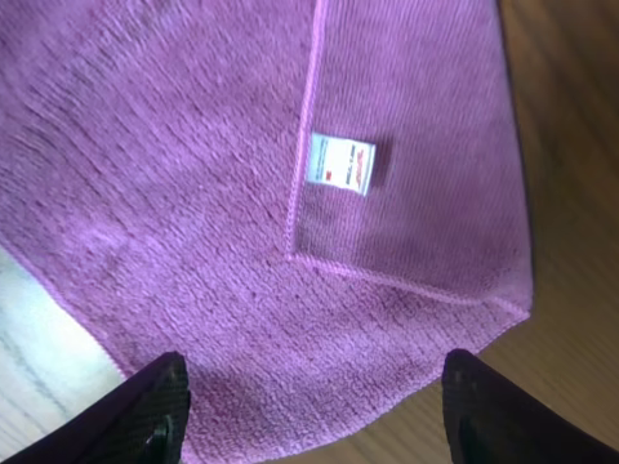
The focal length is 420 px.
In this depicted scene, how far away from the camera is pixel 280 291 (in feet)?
0.657

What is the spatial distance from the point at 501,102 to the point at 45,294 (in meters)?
0.229

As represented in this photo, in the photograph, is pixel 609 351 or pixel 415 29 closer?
pixel 415 29

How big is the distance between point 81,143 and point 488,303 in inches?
8.03

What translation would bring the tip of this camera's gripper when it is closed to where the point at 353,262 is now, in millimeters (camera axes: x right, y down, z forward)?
(21, -20, 103)

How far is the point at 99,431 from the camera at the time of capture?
0.198ft

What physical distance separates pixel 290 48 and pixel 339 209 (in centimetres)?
7.4

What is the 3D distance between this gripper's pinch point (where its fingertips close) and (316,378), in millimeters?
120

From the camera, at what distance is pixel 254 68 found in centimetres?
18.2

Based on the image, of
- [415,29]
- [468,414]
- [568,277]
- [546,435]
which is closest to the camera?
[546,435]

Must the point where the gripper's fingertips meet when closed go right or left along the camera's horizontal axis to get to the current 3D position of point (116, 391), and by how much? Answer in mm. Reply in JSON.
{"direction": "left", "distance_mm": 34}

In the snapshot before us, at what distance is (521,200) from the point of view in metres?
0.194

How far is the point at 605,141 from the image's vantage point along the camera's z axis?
191 millimetres

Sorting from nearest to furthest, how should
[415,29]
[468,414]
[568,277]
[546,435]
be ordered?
[546,435] → [468,414] → [415,29] → [568,277]

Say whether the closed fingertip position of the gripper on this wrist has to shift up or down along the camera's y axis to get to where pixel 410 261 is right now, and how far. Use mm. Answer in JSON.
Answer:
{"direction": "up", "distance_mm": 21}

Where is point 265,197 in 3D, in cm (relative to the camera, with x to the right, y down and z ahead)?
(-2.0, -1.6, 19.2)

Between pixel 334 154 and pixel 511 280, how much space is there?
0.105 meters

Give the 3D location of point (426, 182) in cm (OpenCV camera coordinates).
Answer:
(5.4, -2.3, 19.2)

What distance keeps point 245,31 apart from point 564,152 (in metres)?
0.154

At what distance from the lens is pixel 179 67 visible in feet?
0.594

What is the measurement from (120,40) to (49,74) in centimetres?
3.4

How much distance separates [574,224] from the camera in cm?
19.8

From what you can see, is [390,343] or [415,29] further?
[390,343]

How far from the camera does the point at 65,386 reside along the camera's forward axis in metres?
0.207

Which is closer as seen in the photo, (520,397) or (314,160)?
(520,397)

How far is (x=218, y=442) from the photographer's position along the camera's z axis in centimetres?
21.4

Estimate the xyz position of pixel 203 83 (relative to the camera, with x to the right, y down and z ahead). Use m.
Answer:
(-0.046, -0.065, 0.182)
